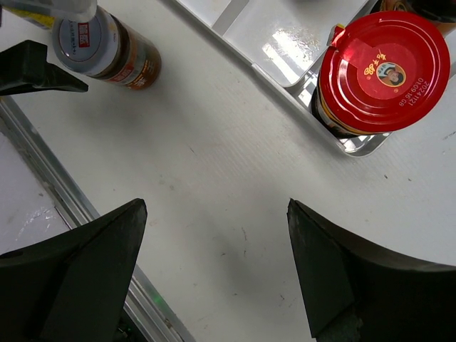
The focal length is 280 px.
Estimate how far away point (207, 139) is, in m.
0.32
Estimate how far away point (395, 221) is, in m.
0.28
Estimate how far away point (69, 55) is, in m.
0.24
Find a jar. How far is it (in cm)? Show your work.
Location: (102, 49)
Edge pixels: (88, 75), (123, 23)
Size in pixels = sqrt((123 - 88)^2 + (75 - 23)^2) = 63 px
True size: about 5.8 cm
Depth = focal length * true size / size in pixels = 280 * 5.8 / 63 = 25.8 cm
